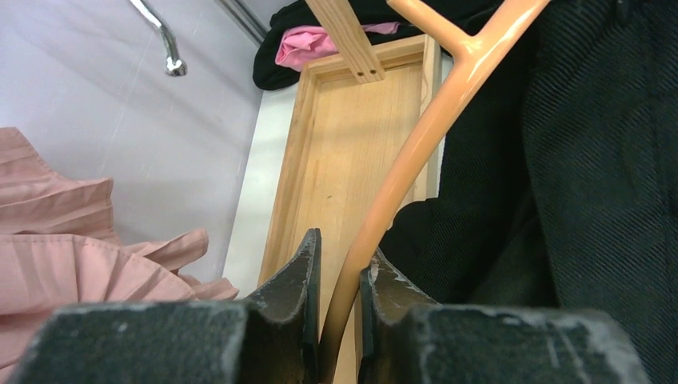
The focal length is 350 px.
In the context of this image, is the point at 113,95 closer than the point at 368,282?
No

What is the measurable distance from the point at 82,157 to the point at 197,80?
0.750ft

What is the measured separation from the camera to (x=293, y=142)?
0.568 meters

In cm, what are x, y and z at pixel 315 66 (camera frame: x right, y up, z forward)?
(-5.2, 22.0, 60.2)

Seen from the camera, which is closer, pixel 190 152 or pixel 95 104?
pixel 95 104

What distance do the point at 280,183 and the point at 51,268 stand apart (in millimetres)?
347

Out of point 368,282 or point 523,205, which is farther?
point 523,205

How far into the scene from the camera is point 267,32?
705 millimetres

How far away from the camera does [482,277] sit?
0.519 feet

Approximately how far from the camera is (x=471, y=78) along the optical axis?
0.076m

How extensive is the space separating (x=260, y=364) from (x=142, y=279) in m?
0.260

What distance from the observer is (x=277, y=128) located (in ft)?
2.172

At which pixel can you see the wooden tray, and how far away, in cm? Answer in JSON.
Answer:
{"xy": [352, 168], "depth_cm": 54.9}

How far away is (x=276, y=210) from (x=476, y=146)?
16.51 inches

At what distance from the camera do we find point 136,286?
0.236 meters

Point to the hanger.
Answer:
[424, 136]

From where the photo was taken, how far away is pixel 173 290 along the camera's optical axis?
25.4 cm

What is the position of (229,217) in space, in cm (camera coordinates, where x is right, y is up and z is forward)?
(-21.0, -4.3, 62.5)

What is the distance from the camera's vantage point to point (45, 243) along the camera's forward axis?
220mm
